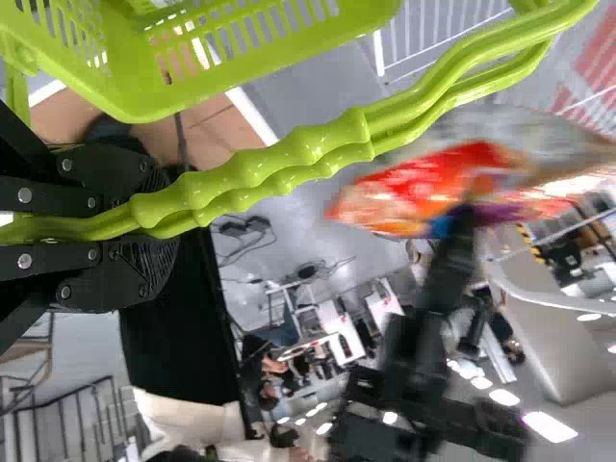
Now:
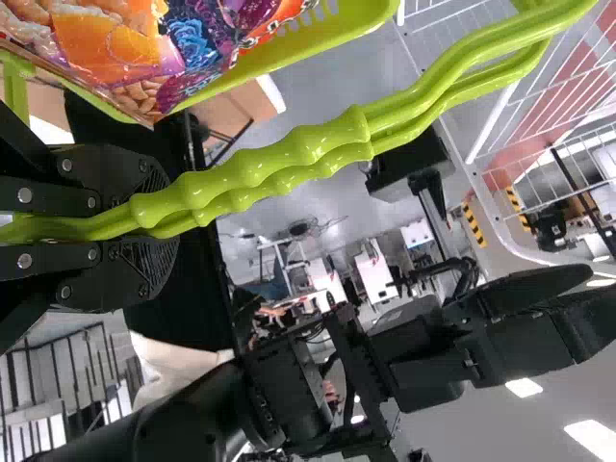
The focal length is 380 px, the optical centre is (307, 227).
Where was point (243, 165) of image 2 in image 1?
moved
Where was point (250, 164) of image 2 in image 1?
moved
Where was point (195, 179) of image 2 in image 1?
moved
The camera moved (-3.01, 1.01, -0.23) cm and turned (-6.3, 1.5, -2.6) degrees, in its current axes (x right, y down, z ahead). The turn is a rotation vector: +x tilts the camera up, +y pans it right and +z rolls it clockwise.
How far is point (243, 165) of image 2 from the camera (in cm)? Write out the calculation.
In image 1: it moved, so can't triangulate
Estimated depth ≈ 13.6 cm
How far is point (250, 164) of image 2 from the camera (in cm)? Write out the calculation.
In image 1: it moved, so can't triangulate
Estimated depth ≈ 13.6 cm
